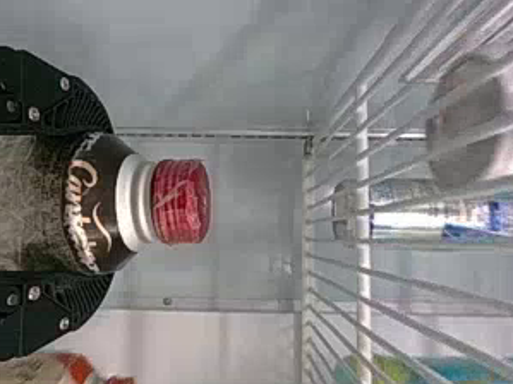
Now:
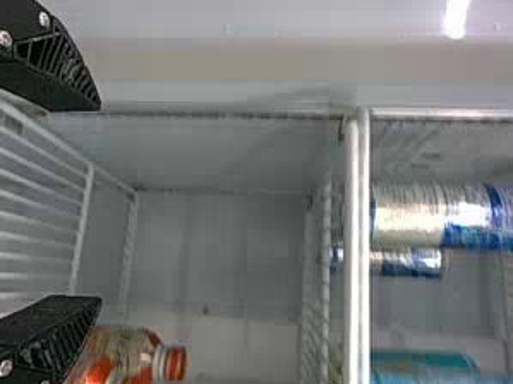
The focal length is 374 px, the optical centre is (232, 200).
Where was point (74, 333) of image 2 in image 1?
on the gripper
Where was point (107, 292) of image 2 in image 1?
hidden
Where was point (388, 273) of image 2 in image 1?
[449, 244]
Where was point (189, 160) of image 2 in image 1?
[124, 69]
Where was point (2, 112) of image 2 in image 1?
out of view
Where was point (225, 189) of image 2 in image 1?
[188, 129]
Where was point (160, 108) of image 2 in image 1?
out of view
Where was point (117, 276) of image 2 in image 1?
hidden
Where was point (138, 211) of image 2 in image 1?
hidden
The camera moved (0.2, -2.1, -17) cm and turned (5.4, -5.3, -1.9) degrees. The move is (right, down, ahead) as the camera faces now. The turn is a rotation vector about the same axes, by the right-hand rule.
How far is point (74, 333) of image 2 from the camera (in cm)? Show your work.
Match in image 1: it moves with the camera, so can't triangulate
Estimated depth ≈ 14.4 cm
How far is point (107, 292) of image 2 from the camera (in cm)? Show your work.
Match in image 1: hidden, so can't triangulate
Estimated depth ≈ 57.0 cm
